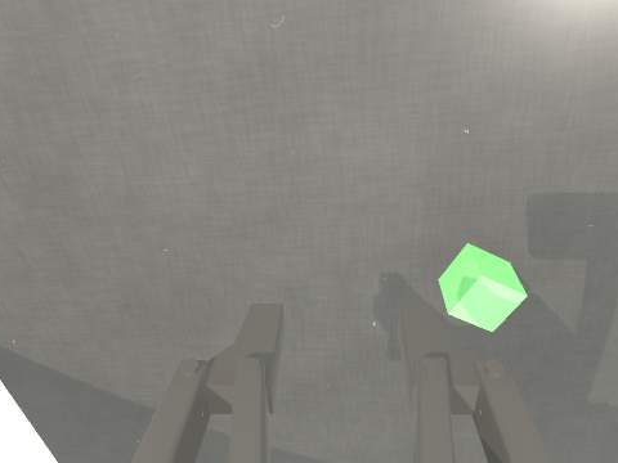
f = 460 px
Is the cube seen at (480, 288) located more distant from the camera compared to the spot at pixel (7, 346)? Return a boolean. false
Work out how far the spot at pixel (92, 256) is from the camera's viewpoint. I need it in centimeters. It's 25.7 centimeters away.
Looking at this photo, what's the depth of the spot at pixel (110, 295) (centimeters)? Around 27.1 centimeters.
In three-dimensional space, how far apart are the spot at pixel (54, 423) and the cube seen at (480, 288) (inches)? I get 12.3 inches.
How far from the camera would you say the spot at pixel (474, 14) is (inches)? Around 7.1 inches.
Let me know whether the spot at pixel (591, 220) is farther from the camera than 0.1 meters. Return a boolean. true
